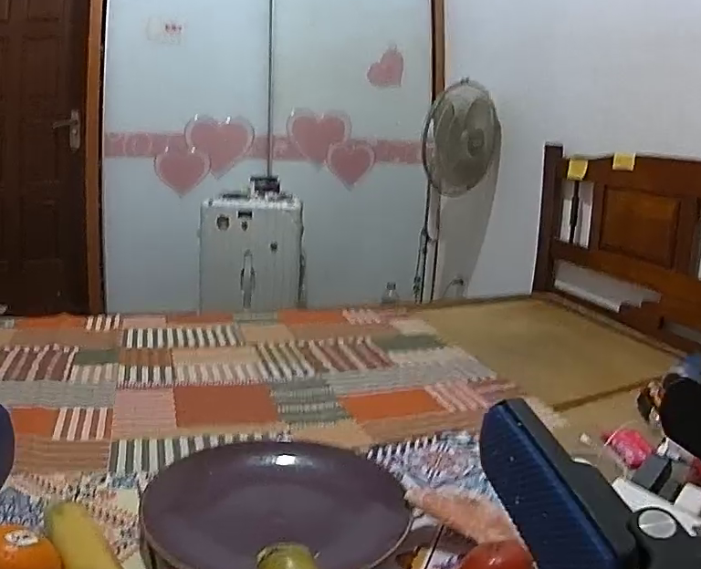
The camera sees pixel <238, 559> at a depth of 0.340 metres.
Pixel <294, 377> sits 1.148 metres from the camera.
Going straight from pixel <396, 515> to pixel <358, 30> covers 2.310 metres.
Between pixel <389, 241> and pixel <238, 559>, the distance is 2.271 metres.
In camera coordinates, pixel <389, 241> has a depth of 2.565 metres.
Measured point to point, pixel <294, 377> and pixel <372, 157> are 1.526 metres apart.
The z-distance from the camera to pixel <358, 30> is 2.306 metres.
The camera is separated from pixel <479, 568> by 0.307 metres.
